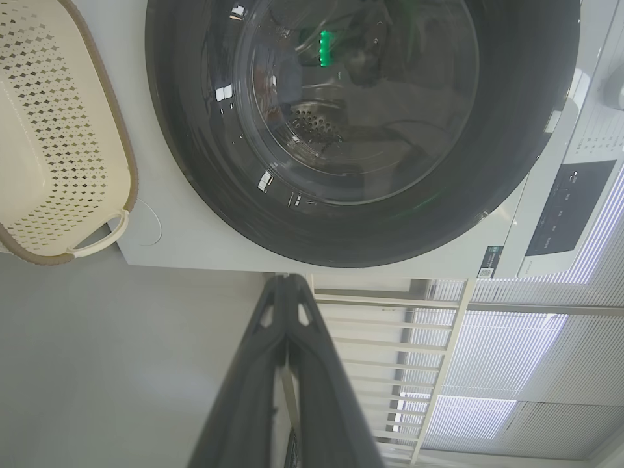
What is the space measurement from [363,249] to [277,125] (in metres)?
0.21

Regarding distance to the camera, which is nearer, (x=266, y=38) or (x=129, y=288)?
(x=266, y=38)

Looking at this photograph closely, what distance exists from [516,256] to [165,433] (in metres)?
0.84

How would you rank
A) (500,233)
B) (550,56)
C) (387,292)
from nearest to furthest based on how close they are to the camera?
1. (550,56)
2. (500,233)
3. (387,292)

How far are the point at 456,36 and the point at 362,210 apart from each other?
0.23 meters

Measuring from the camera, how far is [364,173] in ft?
1.43

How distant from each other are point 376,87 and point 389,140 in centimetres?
6.7

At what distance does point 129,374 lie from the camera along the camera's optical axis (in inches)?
24.56

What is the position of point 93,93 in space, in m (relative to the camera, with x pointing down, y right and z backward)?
(-0.183, -0.286, -0.389)

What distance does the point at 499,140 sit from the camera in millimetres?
364

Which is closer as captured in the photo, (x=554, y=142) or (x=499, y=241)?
(x=554, y=142)

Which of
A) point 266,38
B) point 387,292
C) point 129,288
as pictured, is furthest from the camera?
point 387,292

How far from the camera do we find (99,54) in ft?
1.21

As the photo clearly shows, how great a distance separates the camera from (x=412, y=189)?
0.42m

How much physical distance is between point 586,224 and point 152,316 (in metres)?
0.81

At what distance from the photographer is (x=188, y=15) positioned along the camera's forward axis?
0.32 m

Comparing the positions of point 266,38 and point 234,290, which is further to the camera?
point 234,290

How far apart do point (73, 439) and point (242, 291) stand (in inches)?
32.27

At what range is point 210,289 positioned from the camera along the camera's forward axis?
3.254 feet

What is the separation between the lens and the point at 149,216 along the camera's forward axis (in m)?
0.51

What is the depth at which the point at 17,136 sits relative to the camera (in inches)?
15.51

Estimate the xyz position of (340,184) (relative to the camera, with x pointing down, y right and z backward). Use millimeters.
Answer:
(-70, 40, -448)

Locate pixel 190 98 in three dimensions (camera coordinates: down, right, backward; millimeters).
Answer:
(-160, -143, -362)
